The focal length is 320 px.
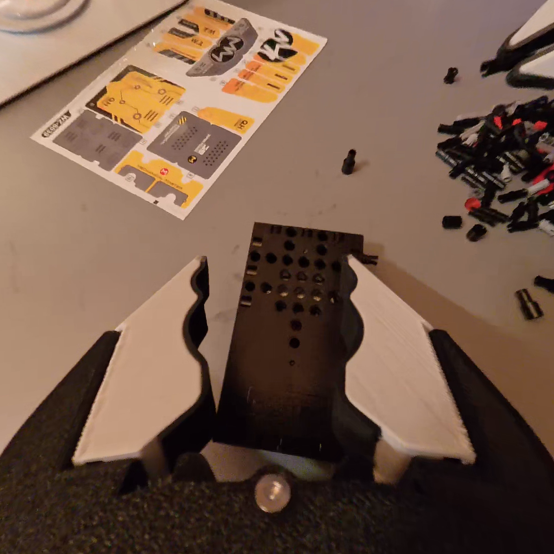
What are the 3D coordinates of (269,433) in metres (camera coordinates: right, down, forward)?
(-0.003, 0.063, 0.123)

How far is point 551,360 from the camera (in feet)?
0.523

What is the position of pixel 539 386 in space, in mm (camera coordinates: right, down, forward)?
(130, 54, 154)

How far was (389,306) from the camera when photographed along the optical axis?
0.101 m

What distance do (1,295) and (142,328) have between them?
14.0 centimetres

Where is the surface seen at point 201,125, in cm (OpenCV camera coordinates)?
(-5.2, -10.4, 22.5)

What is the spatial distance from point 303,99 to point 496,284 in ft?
0.581

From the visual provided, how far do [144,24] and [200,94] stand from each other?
0.096 meters

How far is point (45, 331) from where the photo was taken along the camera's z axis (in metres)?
0.166

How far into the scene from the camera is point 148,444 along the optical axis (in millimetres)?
61

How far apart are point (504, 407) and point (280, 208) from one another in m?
0.154

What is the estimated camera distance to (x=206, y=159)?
0.699ft

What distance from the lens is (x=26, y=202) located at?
0.653 ft

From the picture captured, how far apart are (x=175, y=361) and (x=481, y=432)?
7.1 centimetres

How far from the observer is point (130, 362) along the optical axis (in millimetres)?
79

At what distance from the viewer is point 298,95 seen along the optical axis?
23.7cm

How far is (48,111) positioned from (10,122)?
0.026 meters

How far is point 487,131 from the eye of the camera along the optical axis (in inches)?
8.30
